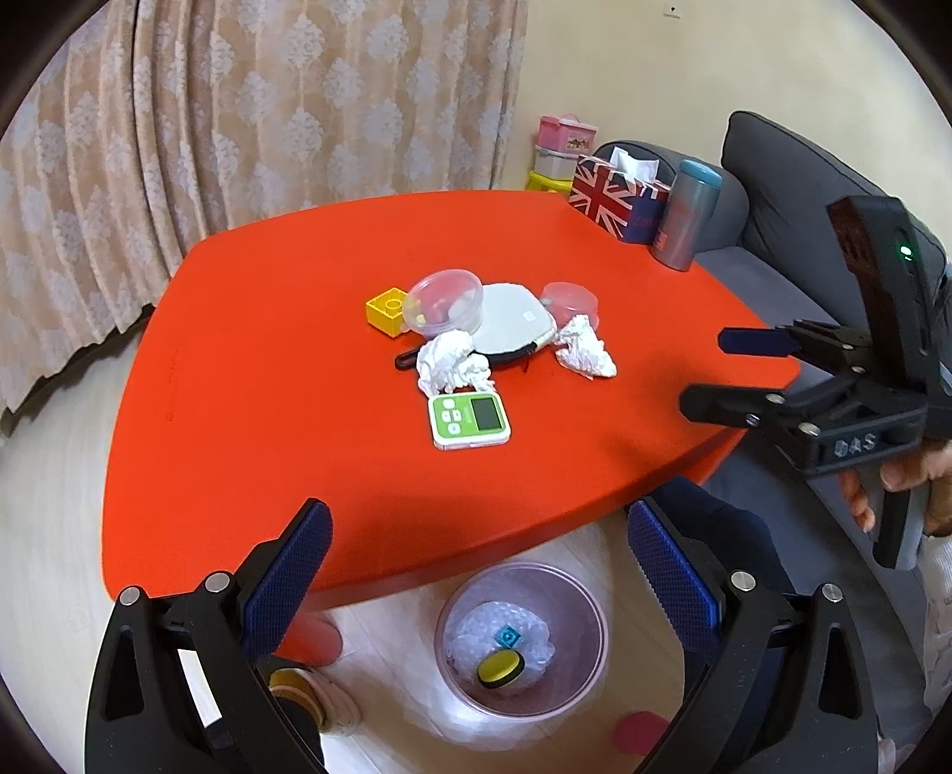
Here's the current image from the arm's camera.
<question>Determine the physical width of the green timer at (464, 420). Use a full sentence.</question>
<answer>To grasp the green timer at (464, 420), the gripper must open about 1.9 inches.</answer>
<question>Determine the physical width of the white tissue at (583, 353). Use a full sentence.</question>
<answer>To grasp the white tissue at (583, 353), the gripper must open about 1.4 inches.</answer>
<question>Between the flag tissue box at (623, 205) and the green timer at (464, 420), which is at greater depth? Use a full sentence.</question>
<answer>Of the flag tissue box at (623, 205) and the green timer at (464, 420), the camera is farther from the flag tissue box.</answer>
